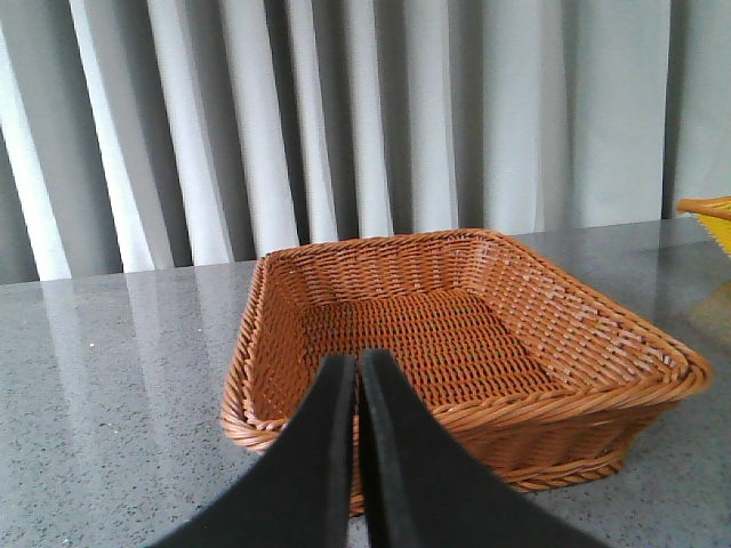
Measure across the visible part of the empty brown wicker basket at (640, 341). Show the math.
Physical span ≈ 26.6 cm
Edges: (243, 320), (701, 390)
Span in the image = √((701 - 243)² + (390 - 320)²) = 463 px
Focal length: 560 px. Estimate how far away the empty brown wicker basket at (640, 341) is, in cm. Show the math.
Depth = focal length × physical span / span in the image = 560 × 26.6 / 463 = 32.2 cm
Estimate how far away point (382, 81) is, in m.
0.74
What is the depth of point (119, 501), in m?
0.31
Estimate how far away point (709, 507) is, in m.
0.27
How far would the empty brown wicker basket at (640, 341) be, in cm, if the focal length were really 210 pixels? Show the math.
Depth = focal length × physical span / span in the image = 210 × 26.6 / 463 = 12.1 cm
